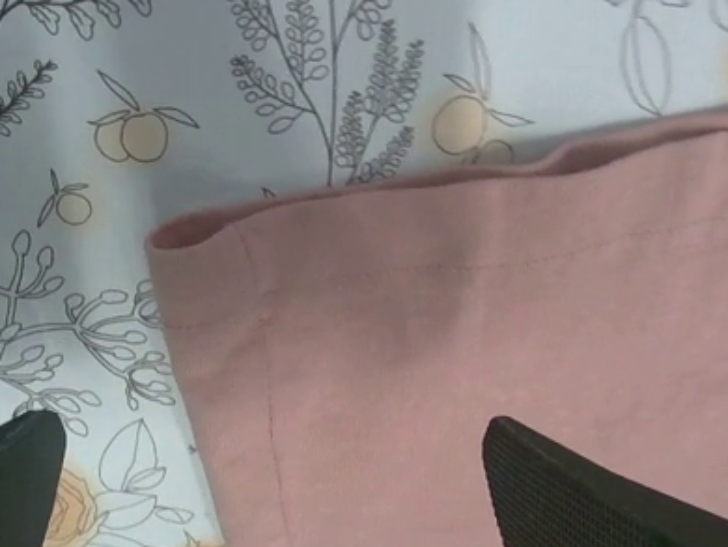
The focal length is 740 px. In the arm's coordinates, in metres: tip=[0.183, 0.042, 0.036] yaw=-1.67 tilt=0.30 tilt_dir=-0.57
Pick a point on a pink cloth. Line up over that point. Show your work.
Pink cloth: at (658, 292)
Where the gripper would land: (252, 363)
Error right in the picture: about 0.095 m
Error up in the picture: about 0.012 m
Picture right, in the arm's axes = (cos(yaw), sin(yaw)) = (cos(-1.67), sin(-1.67)) = (-0.099, -0.995)
Picture up, in the arm's axes = (-sin(yaw), cos(yaw)) = (0.995, -0.099)
Move = error right * picture right + error up * picture up = 0.095 * (-0.099, -0.995) + 0.012 * (0.995, -0.099) = (0.003, -0.096) m
New position = tip + move = (0.183, 0.042) + (0.003, -0.096) = (0.186, -0.054) m
Length of the move = sqrt(0.003^2 + (-0.096)^2) = 0.096 m
Lined up before the move (within 0.02 m)? 0.096 >= 0.02, so no
